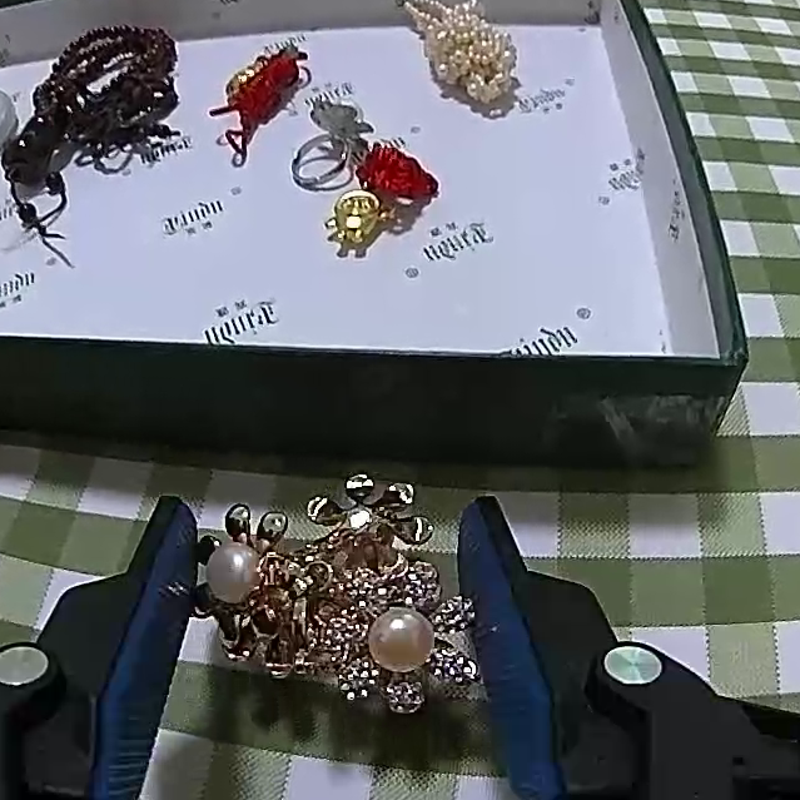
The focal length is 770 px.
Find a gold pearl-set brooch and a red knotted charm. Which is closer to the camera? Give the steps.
Gold pearl-set brooch: pixel (346, 607), depth ≈ 11.3 cm
Red knotted charm: pixel (388, 173), depth ≈ 20.6 cm
Compare the depths: 11.3 < 20.6
Closer: gold pearl-set brooch
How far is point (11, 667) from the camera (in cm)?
7.3
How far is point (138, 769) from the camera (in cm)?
7.4
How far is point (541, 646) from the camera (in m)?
0.08
